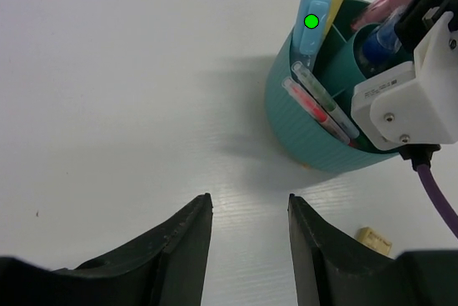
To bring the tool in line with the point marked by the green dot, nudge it right.
